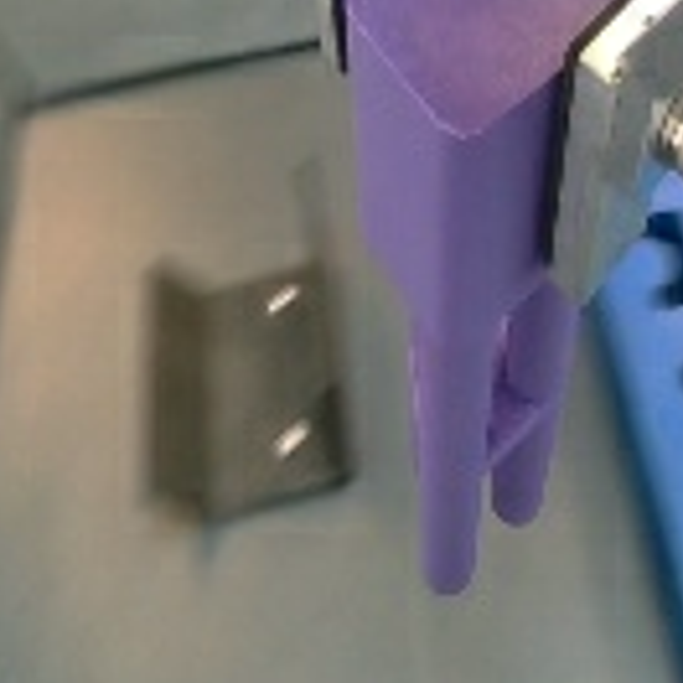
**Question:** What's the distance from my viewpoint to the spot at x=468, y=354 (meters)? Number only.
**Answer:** 0.146

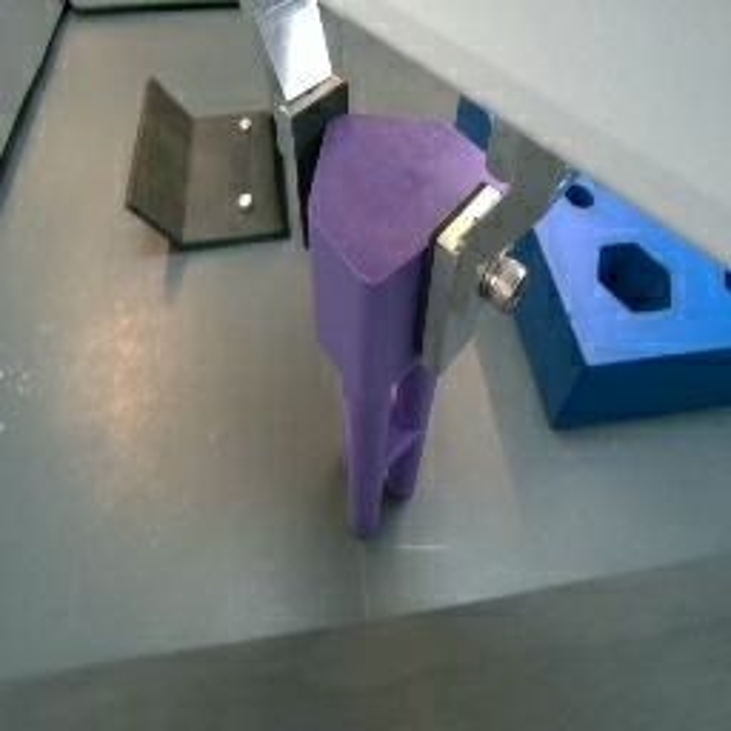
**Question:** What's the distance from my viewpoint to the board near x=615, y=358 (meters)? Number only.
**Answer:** 0.224

